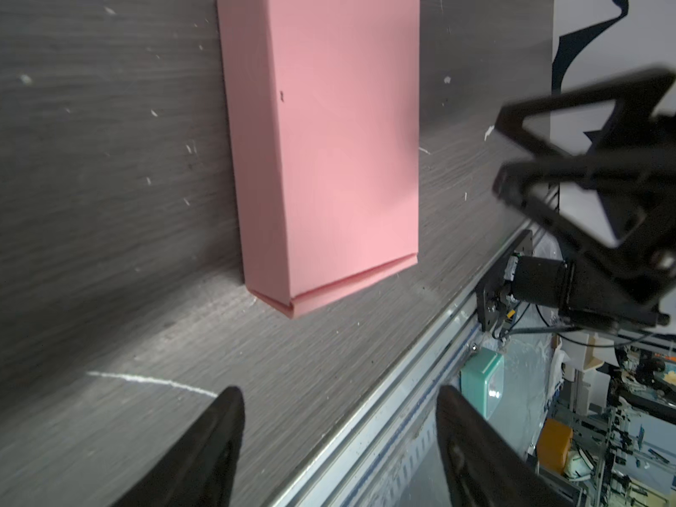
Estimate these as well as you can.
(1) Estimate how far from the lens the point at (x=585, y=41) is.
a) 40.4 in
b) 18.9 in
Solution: b)
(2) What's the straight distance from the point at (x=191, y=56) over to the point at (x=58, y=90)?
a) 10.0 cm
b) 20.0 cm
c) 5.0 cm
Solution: c)
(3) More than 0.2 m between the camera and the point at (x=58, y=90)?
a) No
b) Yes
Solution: a)
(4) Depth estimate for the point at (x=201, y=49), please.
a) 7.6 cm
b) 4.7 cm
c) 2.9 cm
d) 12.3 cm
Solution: d)
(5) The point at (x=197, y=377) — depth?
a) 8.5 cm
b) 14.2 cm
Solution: b)
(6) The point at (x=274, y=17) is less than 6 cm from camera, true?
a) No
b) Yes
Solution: a)
